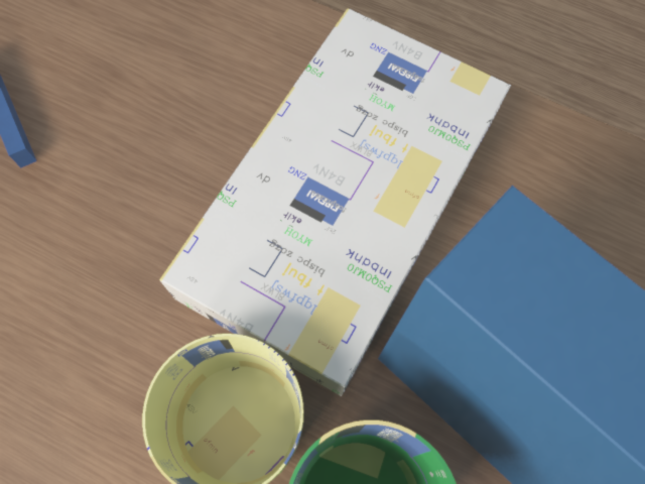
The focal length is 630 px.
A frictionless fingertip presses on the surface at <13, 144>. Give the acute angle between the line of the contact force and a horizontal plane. 90 deg.
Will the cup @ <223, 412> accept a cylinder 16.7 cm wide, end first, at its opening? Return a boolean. False
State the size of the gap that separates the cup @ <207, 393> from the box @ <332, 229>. 0.6 cm.
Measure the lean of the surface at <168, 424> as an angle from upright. 5 deg.
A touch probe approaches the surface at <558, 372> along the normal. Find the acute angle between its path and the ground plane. 90 deg.
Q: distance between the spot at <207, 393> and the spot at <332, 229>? 12.9 cm.
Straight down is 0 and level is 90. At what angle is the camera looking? 20 deg.
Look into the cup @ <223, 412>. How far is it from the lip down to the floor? 7.2 cm.
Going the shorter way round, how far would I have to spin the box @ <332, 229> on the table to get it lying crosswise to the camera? 60 deg.
